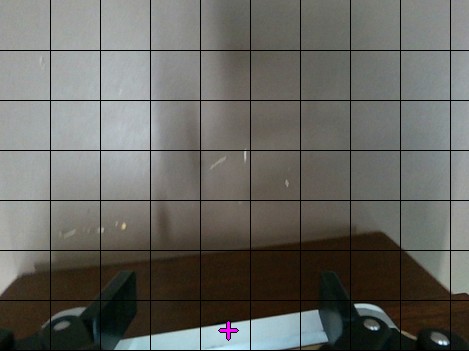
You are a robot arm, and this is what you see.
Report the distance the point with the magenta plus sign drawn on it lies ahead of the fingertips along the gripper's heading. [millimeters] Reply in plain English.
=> Along where the gripper points, the separation between its tips and the point with the magenta plus sign drawn on it is 8 mm.
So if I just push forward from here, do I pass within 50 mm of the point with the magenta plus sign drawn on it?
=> Yep
